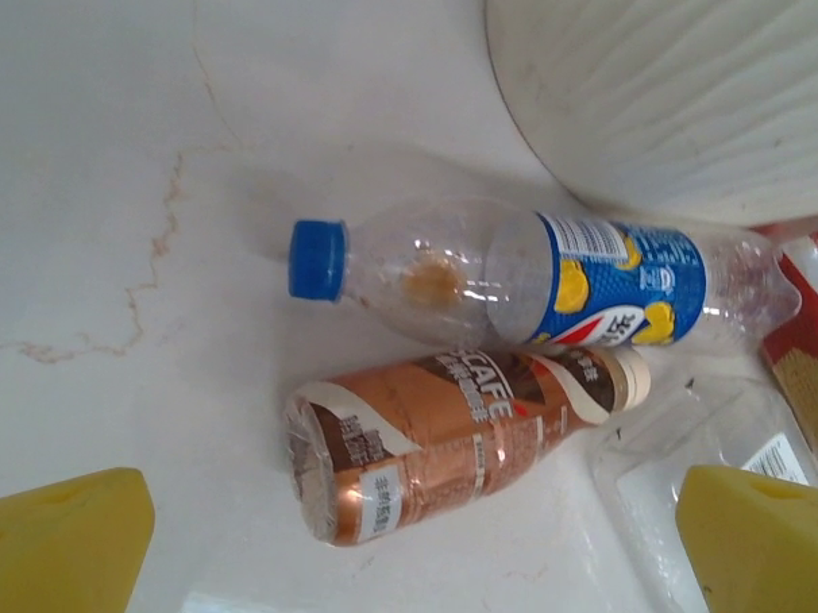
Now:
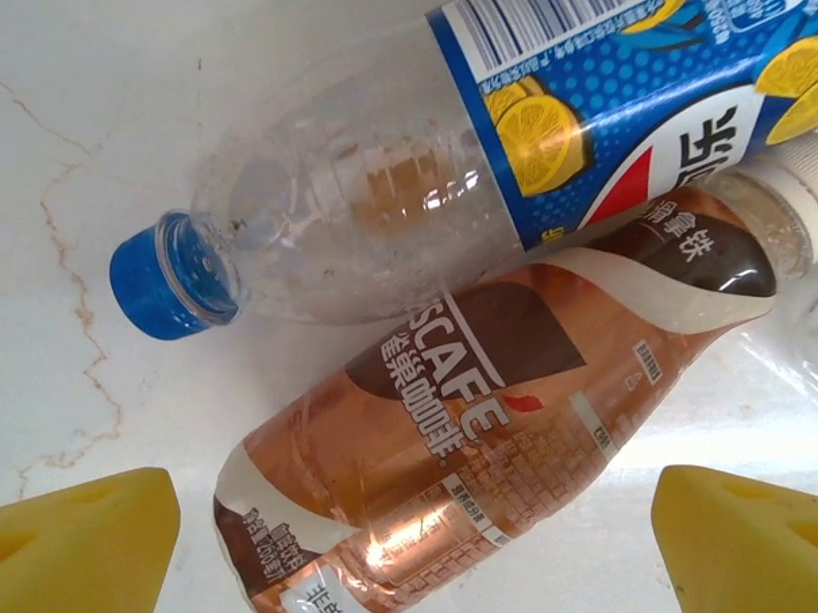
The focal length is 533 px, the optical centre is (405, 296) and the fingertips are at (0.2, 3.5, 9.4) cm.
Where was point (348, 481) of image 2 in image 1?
[422, 418]
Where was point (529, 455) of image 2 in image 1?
[515, 439]
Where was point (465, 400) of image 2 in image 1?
[493, 397]
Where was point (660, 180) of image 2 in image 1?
[595, 333]
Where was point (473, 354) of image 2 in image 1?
[499, 377]
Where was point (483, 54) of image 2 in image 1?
[564, 242]
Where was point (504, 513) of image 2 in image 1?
[492, 469]
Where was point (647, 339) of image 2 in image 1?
[567, 408]
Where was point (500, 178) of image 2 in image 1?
[551, 296]
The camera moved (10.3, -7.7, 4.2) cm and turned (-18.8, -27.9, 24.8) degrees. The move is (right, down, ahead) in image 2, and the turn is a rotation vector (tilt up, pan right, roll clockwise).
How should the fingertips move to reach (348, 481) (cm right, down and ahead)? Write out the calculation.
In image 1: (422, 418)
Lens distortion: small
Corrected for the turn = (422, 418) rotated by (18.8, 27.9, -24.8) degrees = (720, 164)
Parallax in x = 720 - 348 = 372 px
Pixels from centre = 720 - 405 = 315 px
Depth = (focal length * move right - pixels from centre * move ahead) / parallax = (533 * 10.3 - 315 * 4.2) / 372 = (5489.9 - 1323) / 372 = 4166.9 / 372 = 11.2 cm
Right of the camera = (x - centre x) * depth / focal length = (348 - 405) * 11.2 / 533 = -1.2 cm
Down from the camera = (y - centre y) * depth / focal length = (481 - 296) * 11.2 / 533 = 3.9 cm
From the fingertips = (right, down, depth) - fingertips = (-1.2, 3.9, 11.2) - (0.2, 3.5, 9.4) = (-1.4, 0.4, 1.8) cm
Would the fingertips close on that exact spot? maybe
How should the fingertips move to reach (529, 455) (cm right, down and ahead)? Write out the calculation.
In image 1: (515, 439)
Lens distortion: small
Corrected for the turn = (515, 439) rotated by (18.8, 27.9, -24.8) degrees = (860, 135)
Parallax in x = 860 - 529 = 331 px
Pixels from centre = 860 - 405 = 455 px
Depth = (focal length * move right - pixels from centre * move ahead) / parallax = (533 * 10.3 - 455 * 4.2) / 331 = (5489.9 - 1911) / 331 = 3578.9 / 331 = 10.8 cm
Right of the camera = (x - centre x) * depth / focal length = (529 - 405) * 10.8 / 533 = 2.5 cm
Down from the camera = (y - centre y) * depth / focal length = (455 - 296) * 10.8 / 533 = 3.2 cm
From the fingertips = (right, down, depth) - fingertips = (2.5, 3.2, 10.8) - (0.2, 3.5, 9.4) = (2.3, -0.3, 1.4) cm
Would the fingertips close on that exact spot? maybe
